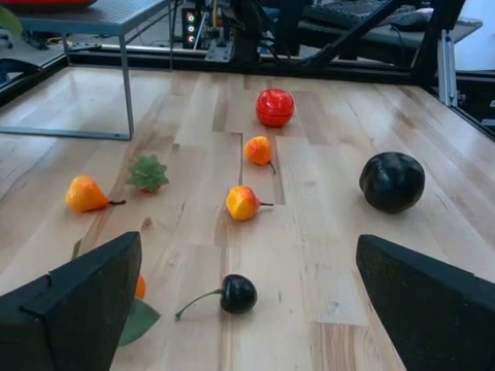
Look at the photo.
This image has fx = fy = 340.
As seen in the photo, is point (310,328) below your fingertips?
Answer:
yes
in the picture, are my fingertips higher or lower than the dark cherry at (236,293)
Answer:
higher
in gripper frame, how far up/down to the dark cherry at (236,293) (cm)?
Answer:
down by 8.1cm
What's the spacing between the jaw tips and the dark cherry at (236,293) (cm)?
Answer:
11.5cm
